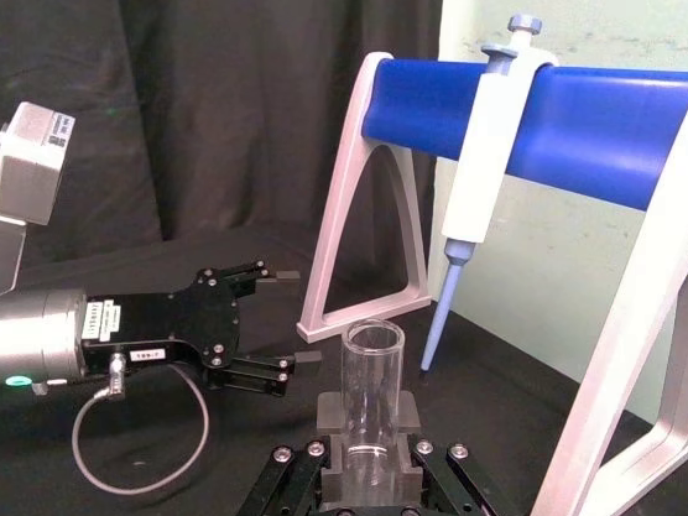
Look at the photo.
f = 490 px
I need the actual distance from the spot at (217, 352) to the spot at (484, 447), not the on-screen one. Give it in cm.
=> Best guess: 22.6 cm.
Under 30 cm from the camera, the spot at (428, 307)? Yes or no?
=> no
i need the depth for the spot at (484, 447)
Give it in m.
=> Roughly 0.387 m from the viewpoint.
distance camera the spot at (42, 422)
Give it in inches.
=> Roughly 15.2 in from the viewpoint.
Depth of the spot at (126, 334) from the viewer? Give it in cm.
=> The camera is 30.1 cm from the spot at (126, 334).
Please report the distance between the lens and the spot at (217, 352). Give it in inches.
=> 12.1 in or so.
